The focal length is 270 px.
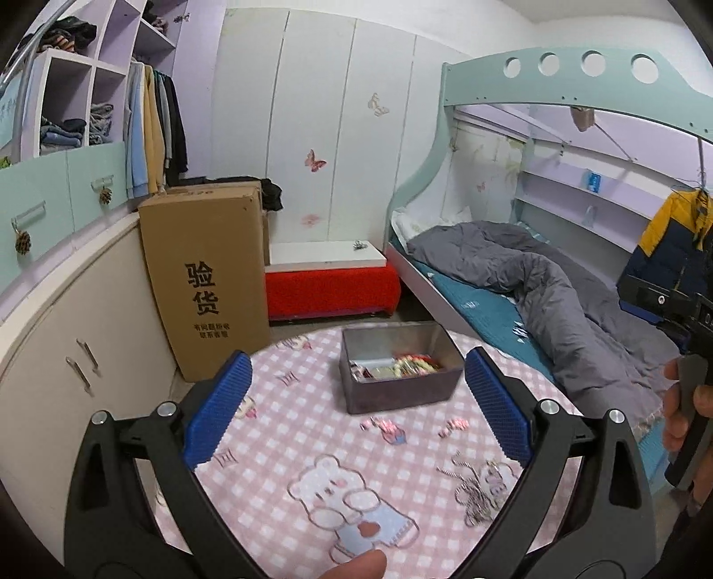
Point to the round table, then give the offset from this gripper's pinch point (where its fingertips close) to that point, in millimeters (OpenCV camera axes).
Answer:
(276, 450), offset (-90, 157, 118)

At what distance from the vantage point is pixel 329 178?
61.00 inches

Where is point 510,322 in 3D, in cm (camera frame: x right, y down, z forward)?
(63.0, 19.5, 101.9)

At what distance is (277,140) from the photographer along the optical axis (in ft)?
4.444

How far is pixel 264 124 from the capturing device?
128.7 centimetres

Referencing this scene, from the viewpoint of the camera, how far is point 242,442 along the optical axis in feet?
0.811

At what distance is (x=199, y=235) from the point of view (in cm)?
79.9

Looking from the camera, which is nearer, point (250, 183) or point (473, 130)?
point (250, 183)

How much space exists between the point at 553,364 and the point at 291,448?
36.75 inches

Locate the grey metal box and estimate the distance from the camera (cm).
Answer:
(401, 392), 30.0 cm

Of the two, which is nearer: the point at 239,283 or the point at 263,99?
the point at 239,283

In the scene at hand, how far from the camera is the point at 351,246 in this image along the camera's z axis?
167.5cm

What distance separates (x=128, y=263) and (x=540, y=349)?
1483 mm

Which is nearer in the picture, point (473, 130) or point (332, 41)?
point (332, 41)

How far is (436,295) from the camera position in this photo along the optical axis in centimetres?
125.9

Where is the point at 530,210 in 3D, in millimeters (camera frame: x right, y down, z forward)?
(1408, -532, 1908)

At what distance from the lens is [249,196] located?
800mm

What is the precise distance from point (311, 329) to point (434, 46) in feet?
6.453

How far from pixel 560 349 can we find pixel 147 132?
5.478 feet
